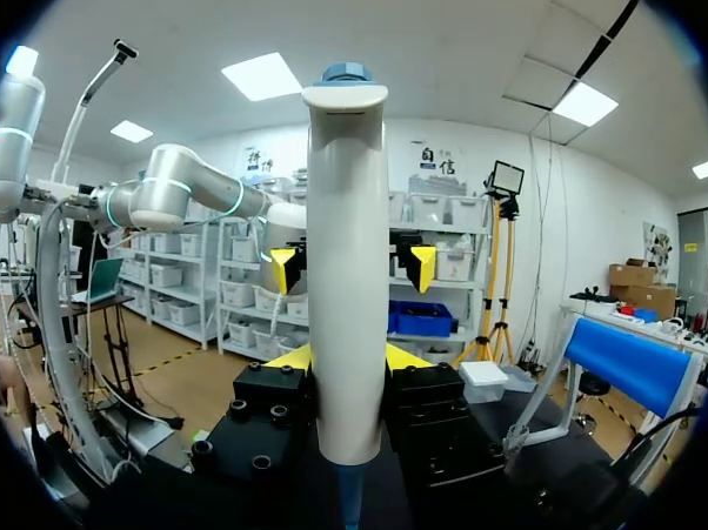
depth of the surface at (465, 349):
2095 mm
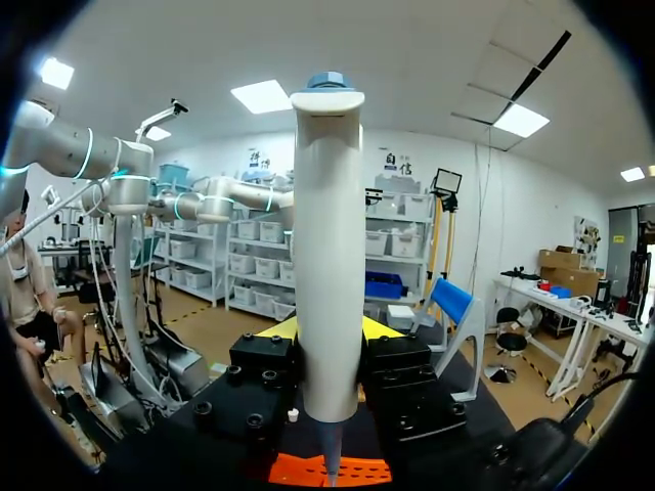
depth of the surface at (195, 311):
2242 mm
